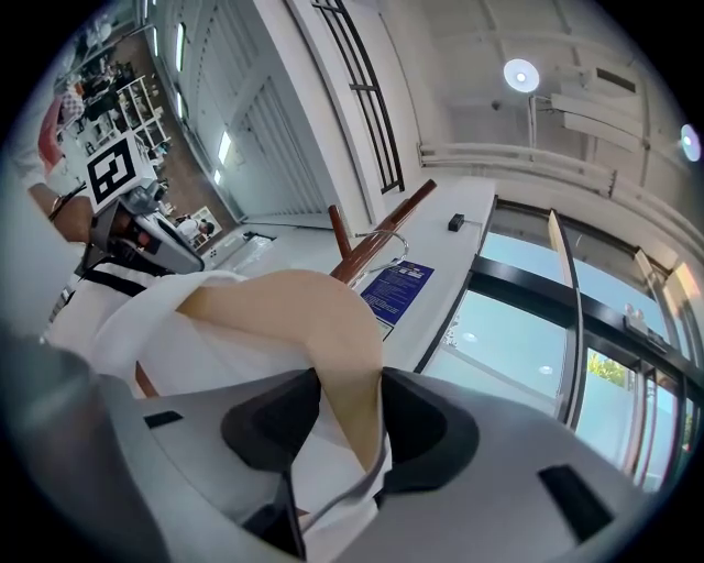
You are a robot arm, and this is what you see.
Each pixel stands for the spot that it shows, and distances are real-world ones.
**Question:** Determine the distance from the spot at pixel column 487, row 345 to the spot at pixel column 243, row 244. Reply in plain English.
**Answer:** About 2.10 meters apart.

**Question:** What's the spatial distance between the spot at pixel column 493, row 211 and the spot at pixel column 358, row 356? Reply in plain English.
**Answer:** Looks like 2.63 meters.

**Question:** what depth is the spot at pixel column 487, row 345 at
Reply in plain English.
**Answer:** The depth is 0.88 meters.

**Question:** From where the camera stands, is the spot at pixel column 243, row 244 or the spot at pixel column 493, row 211 closer? Reply in plain English.
**Answer:** The spot at pixel column 243, row 244 is nearer the lens.

